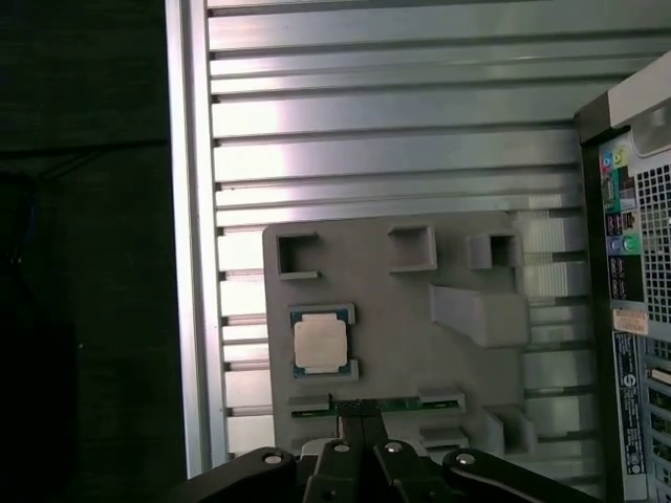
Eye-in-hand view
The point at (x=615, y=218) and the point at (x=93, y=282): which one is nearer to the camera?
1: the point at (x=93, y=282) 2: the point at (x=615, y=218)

2

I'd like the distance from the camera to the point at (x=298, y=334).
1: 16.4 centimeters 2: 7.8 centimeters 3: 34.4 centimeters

3

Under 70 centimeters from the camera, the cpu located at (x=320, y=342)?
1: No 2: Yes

2

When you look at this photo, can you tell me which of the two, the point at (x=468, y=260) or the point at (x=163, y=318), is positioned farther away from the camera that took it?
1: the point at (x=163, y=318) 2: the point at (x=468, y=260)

1

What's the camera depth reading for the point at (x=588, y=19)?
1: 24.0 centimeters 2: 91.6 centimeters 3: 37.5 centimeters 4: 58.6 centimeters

3

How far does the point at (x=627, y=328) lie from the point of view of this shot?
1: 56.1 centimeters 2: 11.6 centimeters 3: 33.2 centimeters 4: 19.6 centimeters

3

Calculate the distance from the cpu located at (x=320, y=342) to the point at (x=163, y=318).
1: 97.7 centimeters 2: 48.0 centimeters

1

